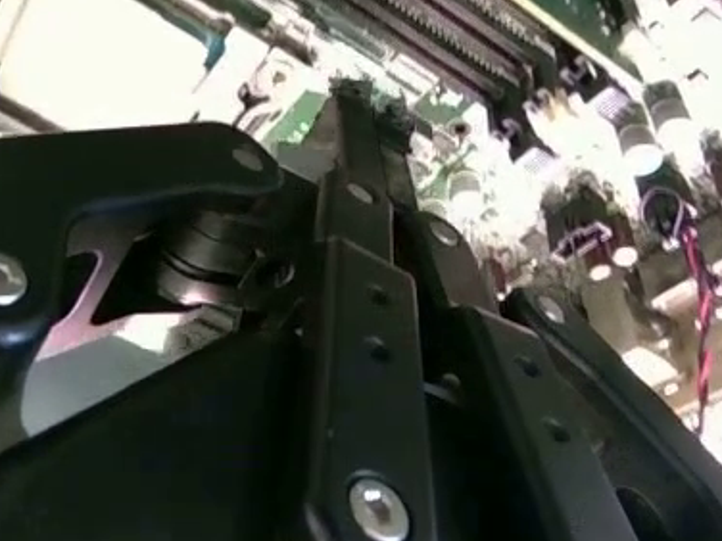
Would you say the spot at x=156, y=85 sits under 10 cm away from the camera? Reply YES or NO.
NO

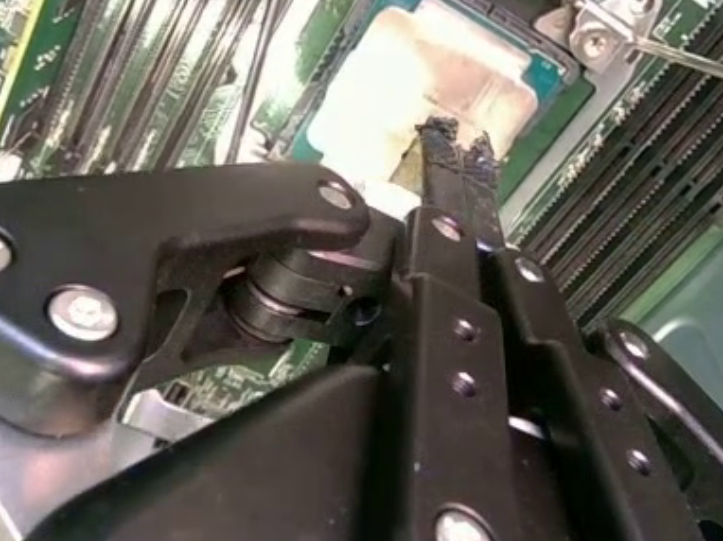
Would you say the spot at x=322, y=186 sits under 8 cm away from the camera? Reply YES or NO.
NO

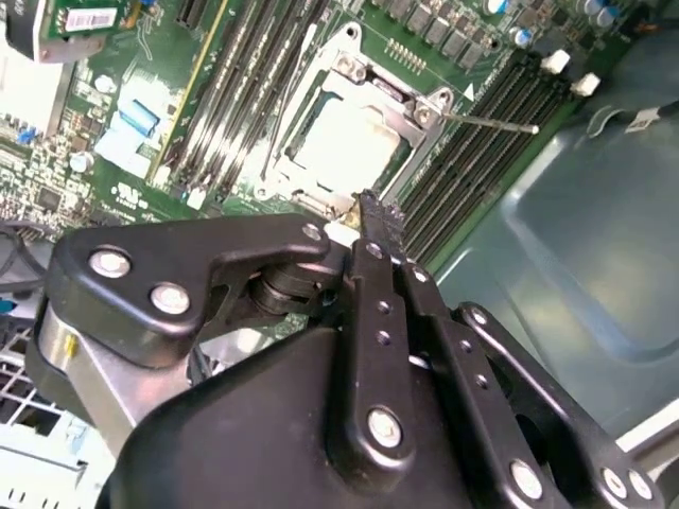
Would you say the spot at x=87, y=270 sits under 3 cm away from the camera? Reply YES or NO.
NO

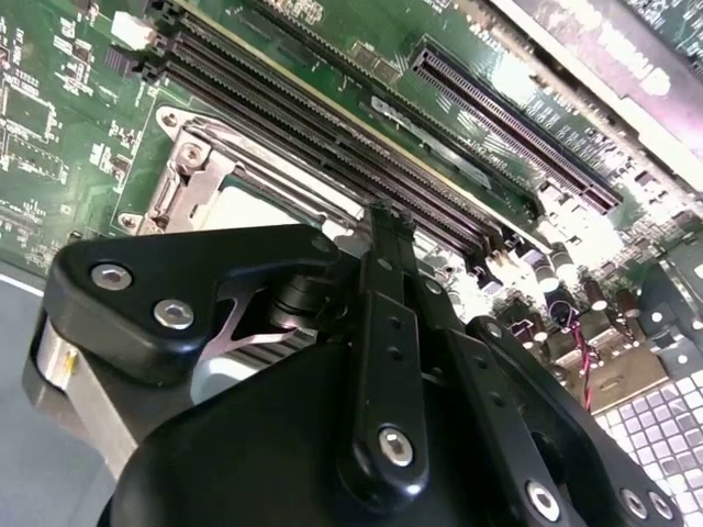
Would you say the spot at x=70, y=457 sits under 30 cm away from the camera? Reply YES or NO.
YES

